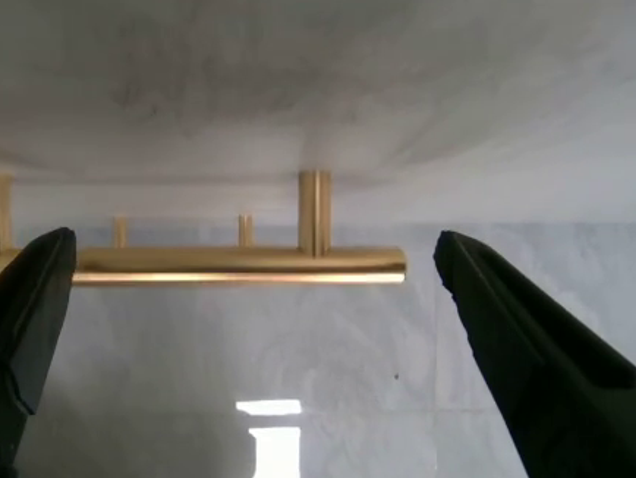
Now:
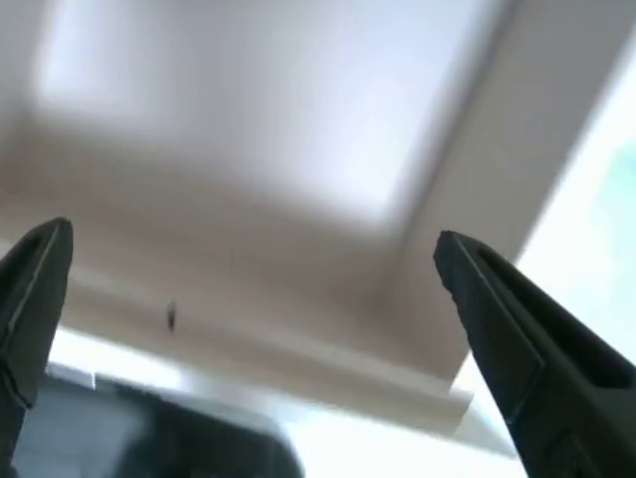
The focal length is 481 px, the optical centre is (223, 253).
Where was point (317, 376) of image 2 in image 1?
out of view
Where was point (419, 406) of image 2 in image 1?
out of view
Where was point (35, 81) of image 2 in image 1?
out of view
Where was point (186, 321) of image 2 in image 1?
out of view
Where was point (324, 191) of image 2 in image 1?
out of view
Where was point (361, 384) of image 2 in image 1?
out of view
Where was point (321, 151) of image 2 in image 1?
out of view
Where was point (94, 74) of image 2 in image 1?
out of view
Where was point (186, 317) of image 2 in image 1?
out of view
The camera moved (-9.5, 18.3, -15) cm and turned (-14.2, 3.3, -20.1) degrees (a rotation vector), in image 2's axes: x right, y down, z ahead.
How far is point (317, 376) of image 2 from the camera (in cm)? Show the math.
Same point in image 1: out of view, so can't triangulate
Estimated depth ≈ 28.3 cm
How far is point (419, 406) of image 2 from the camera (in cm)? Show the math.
Same point in image 1: out of view, so can't triangulate
Estimated depth ≈ 29.0 cm
